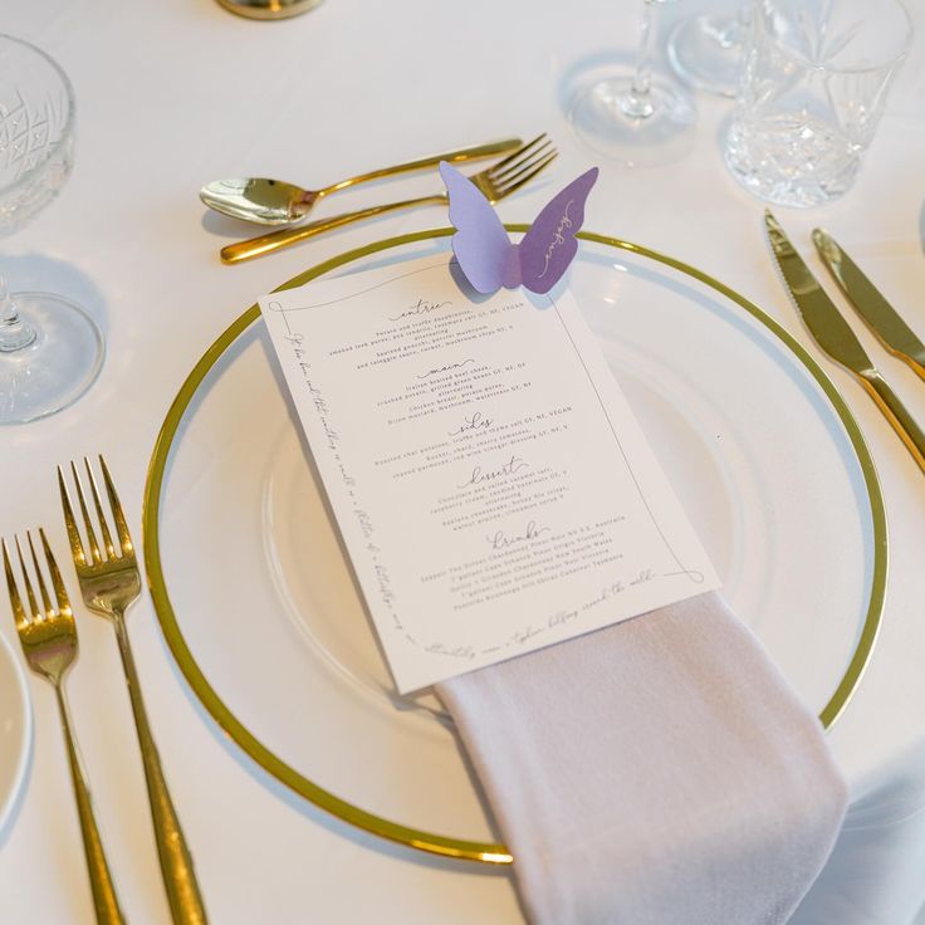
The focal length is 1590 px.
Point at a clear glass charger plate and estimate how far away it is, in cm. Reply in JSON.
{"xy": [309, 602], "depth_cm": 68.2}
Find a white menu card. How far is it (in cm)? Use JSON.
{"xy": [479, 468], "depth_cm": 70.8}
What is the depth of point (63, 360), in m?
0.769
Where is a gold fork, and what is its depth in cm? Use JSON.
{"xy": [484, 180], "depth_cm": 83.0}
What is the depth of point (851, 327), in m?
0.788
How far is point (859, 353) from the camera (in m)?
0.772
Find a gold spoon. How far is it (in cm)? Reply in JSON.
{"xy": [302, 201], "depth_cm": 81.3}
